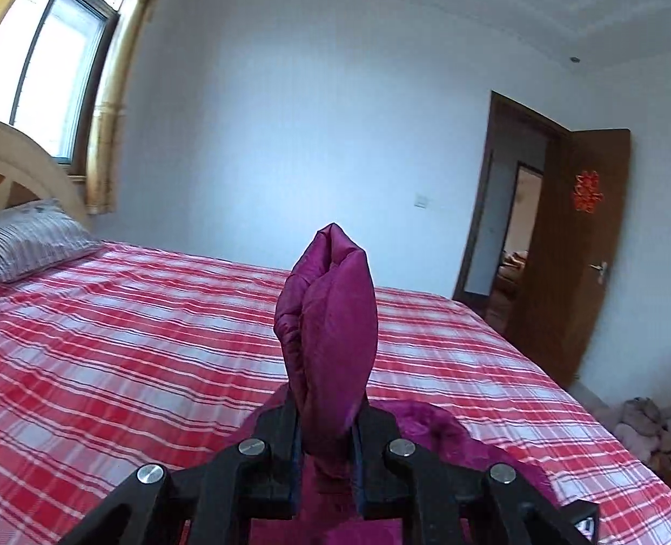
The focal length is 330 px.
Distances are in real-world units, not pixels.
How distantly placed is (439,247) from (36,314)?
2.41 metres

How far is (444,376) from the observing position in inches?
28.66

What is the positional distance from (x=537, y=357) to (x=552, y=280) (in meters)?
0.65

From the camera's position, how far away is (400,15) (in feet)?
6.43

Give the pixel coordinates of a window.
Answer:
(49, 71)

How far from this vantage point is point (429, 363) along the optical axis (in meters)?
0.78

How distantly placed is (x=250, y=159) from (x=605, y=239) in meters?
2.58

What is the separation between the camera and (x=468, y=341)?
0.97 meters

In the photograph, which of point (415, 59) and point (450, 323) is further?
point (415, 59)

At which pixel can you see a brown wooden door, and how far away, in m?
[589,270], 1.935 m

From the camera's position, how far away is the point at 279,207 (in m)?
2.22

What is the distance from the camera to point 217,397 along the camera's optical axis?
1.620 ft

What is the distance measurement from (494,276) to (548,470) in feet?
13.72

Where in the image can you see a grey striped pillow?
(22, 243)

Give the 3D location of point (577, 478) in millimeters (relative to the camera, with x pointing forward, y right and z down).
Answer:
(380, 433, 349)

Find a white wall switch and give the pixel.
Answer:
(422, 201)

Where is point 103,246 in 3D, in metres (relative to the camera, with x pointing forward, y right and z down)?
(1.182, -0.995, -0.130)

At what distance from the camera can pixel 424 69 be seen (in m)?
2.09

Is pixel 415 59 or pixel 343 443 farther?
pixel 415 59

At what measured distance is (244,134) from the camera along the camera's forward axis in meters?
2.08

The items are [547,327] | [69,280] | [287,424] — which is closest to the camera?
[287,424]

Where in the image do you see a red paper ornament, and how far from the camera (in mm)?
(588,190), 2010 mm

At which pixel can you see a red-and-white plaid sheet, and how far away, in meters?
(114, 357), 0.511 meters
